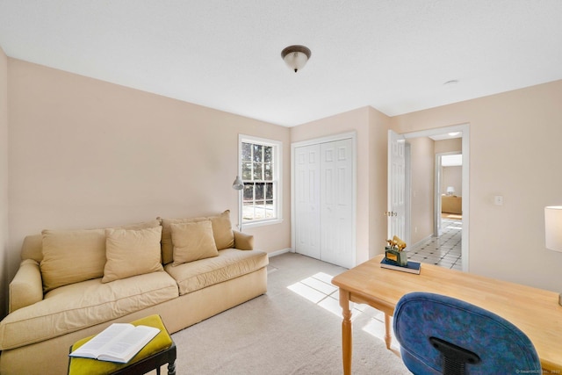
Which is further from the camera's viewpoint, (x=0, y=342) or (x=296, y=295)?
(x=296, y=295)

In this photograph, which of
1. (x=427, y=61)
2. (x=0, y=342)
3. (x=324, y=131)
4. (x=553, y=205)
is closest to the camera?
(x=0, y=342)

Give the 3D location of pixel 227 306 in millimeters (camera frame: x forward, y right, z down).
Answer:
(2453, -590, 1326)

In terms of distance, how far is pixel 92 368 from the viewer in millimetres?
1112

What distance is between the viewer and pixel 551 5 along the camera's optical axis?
1448 millimetres

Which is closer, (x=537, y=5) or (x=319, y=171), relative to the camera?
(x=537, y=5)

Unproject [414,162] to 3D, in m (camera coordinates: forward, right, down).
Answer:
(4.72, 2.84, -0.53)

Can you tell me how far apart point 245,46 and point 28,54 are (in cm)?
203

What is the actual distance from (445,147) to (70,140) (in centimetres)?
700

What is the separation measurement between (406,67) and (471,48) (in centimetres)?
50

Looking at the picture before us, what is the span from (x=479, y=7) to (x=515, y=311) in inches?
72.9

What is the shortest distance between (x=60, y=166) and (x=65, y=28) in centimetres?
134

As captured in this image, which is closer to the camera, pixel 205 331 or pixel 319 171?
pixel 205 331

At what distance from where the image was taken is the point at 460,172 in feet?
34.1

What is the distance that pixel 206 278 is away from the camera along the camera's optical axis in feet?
7.47

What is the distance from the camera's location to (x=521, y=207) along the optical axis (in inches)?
105

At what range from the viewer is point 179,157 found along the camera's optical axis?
10.2 ft

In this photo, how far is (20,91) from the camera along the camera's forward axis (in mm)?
2119

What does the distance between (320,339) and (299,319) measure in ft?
1.12

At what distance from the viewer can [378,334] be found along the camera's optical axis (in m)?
2.06

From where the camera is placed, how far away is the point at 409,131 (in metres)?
3.62

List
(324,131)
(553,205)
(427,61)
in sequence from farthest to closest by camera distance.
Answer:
(324,131), (553,205), (427,61)

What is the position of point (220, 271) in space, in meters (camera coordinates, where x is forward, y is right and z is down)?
(2.38, -0.65, 0.91)
